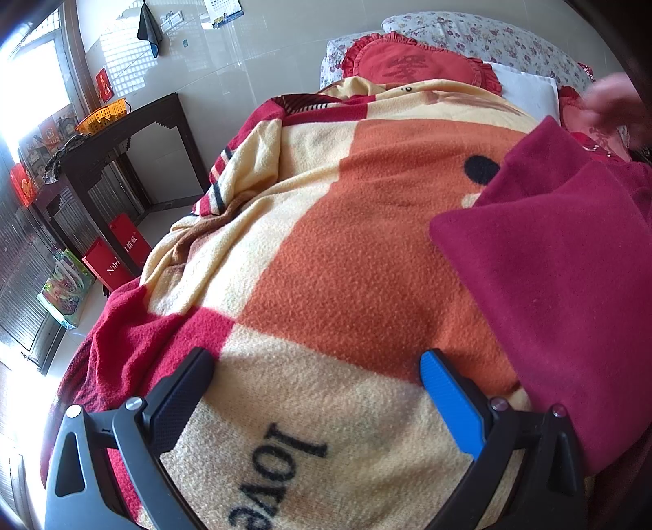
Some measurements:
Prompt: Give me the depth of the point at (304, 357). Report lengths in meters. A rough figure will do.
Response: 0.10 m

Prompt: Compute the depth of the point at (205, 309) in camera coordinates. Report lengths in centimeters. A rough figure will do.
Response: 12 cm

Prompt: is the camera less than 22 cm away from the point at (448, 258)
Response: yep

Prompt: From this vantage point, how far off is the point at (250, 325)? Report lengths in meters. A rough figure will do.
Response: 0.11 m

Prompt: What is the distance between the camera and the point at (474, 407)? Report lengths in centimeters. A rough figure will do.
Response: 6 cm

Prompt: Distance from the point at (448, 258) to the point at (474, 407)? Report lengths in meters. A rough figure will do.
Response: 0.08 m

